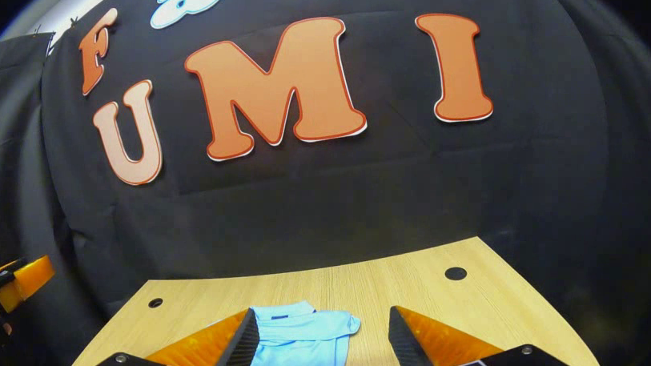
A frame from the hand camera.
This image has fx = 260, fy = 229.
Q: i need the depth for the point at (321, 155)
A: about 0.544 m
Q: For the log: distance between the point at (520, 253) and the point at (263, 11)?
A: about 1.083 m
Q: What depth would a depth sensor at the camera report for the point at (263, 11)?
A: about 0.418 m
